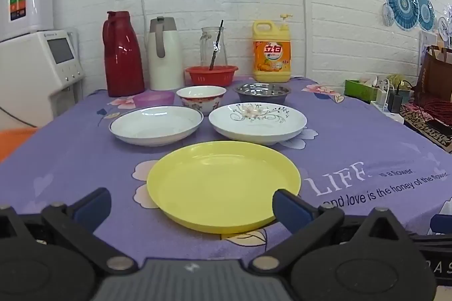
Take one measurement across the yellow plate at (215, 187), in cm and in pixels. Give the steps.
Physical size: about 17.4 cm
Edges: (147, 187), (300, 187)
Size in the image = 300 - 147 = 153 px
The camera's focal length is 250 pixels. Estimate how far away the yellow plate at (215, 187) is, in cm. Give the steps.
Depth = focal length * physical size / size in the image = 250 * 17.4 / 153 = 28.4 cm
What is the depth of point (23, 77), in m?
0.71
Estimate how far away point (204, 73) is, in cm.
80.1
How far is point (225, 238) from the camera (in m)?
0.21
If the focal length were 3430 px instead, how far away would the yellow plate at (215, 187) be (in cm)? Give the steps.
Depth = focal length * physical size / size in the image = 3430 * 17.4 / 153 = 390.1 cm
